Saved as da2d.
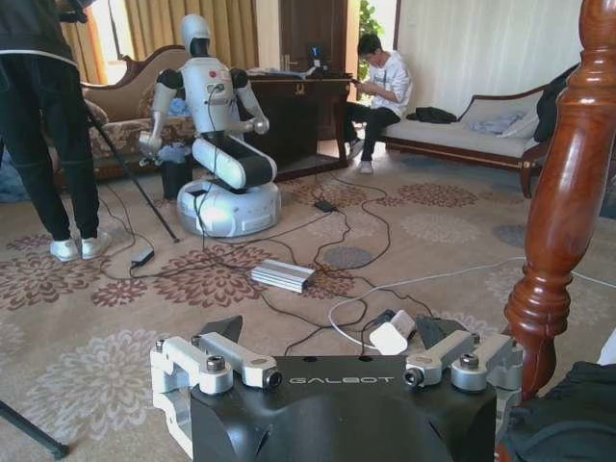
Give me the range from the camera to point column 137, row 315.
143 centimeters
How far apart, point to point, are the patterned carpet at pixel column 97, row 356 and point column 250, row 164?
111 centimeters
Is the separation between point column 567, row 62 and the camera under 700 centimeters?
Yes
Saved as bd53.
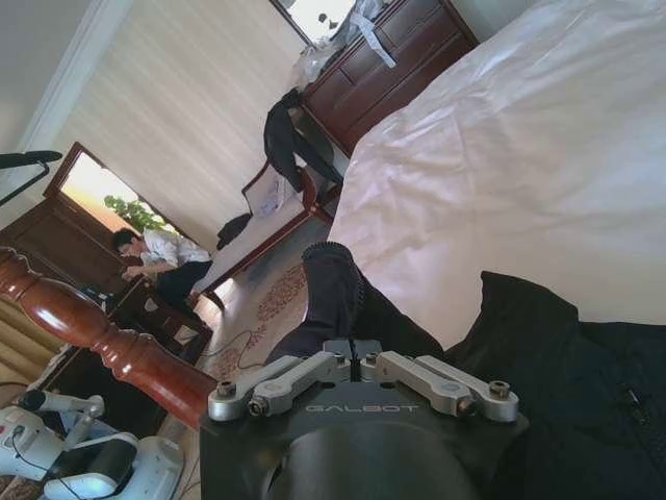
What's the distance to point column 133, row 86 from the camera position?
363 centimeters
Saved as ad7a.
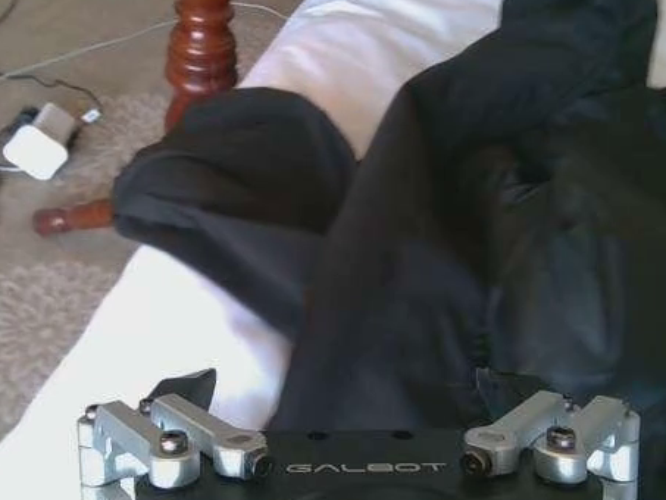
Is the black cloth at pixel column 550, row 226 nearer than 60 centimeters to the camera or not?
Yes
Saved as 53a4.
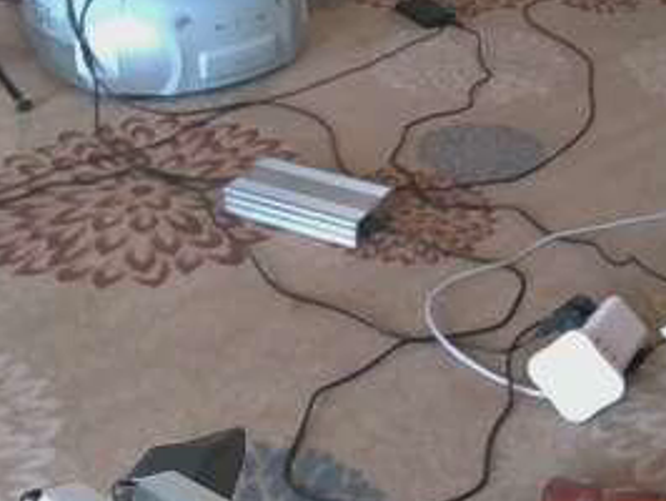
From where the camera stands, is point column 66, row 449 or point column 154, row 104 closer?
Point column 66, row 449
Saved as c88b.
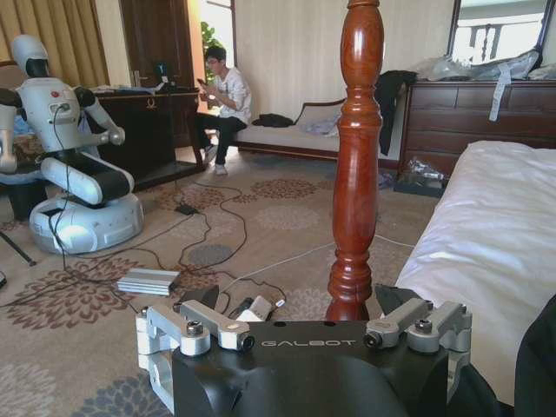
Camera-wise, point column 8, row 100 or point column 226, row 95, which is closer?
Point column 8, row 100
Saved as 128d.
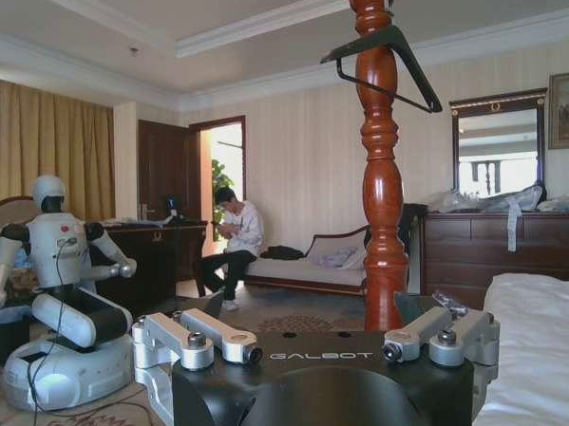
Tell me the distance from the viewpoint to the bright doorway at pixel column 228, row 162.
517 centimeters
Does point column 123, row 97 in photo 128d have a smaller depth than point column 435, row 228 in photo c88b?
No
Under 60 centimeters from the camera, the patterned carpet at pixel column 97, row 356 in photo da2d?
No
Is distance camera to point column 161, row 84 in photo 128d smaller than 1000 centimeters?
Yes
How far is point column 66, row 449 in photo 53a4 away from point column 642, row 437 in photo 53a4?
70 centimeters
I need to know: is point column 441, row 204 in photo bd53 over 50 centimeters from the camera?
Yes
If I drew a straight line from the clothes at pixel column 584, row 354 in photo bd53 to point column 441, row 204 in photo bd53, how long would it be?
44 centimeters
